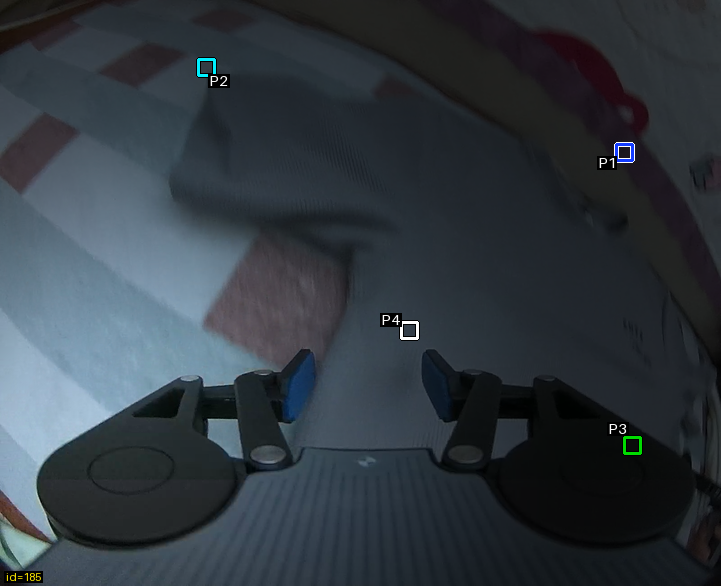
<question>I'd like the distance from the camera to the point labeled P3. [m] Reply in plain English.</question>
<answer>Its depth is about 0.051 metres.</answer>
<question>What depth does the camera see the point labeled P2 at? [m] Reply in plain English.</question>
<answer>Approximately 0.248 metres.</answer>
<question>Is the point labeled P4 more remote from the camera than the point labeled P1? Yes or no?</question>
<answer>no</answer>
